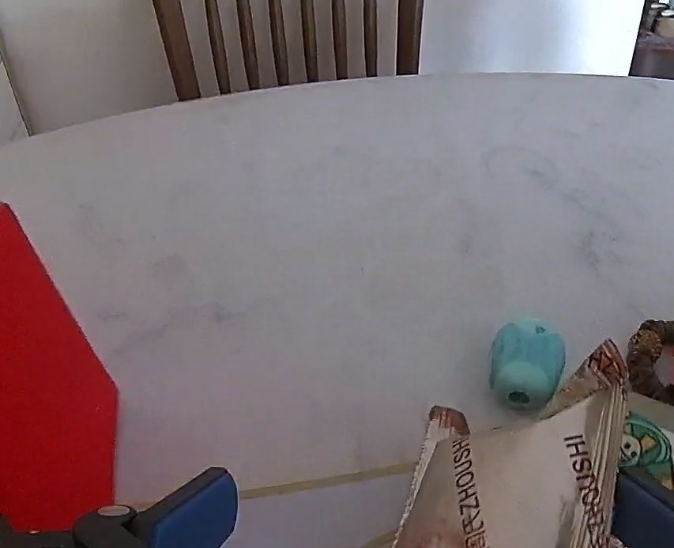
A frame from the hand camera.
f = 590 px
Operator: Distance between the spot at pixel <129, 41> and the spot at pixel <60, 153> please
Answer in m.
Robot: Just about 0.726 meters.
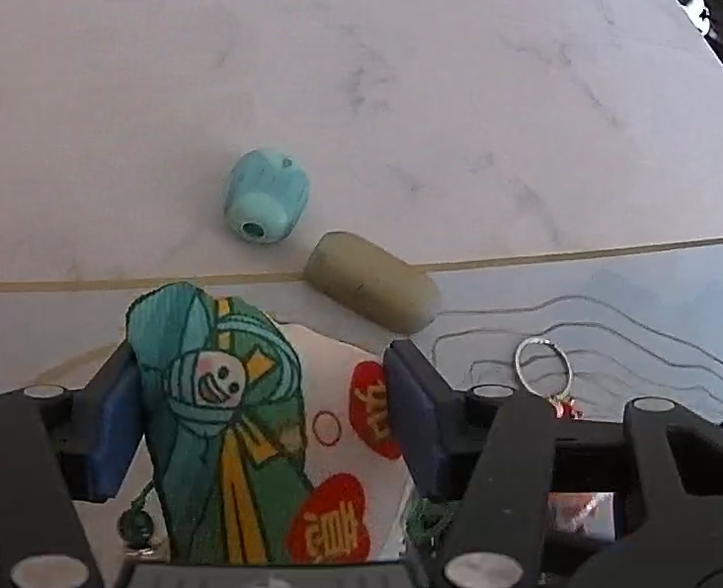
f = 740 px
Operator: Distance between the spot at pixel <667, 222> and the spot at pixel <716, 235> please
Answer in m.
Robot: Just about 0.043 meters.
